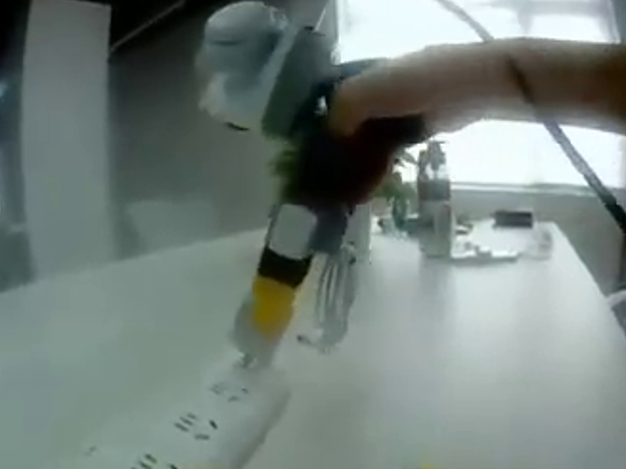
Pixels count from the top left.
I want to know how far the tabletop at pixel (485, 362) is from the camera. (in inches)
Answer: Around 11.2 in.
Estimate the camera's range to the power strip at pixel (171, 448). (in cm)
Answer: Close to 17.6 cm.
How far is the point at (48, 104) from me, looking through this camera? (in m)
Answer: 2.167 m or so.
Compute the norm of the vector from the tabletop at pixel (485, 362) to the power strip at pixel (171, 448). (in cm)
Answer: Roughly 23.6 cm in a straight line.
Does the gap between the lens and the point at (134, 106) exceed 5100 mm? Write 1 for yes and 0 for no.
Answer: 0
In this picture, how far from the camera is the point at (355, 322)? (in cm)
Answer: Estimated at 38.2 cm.
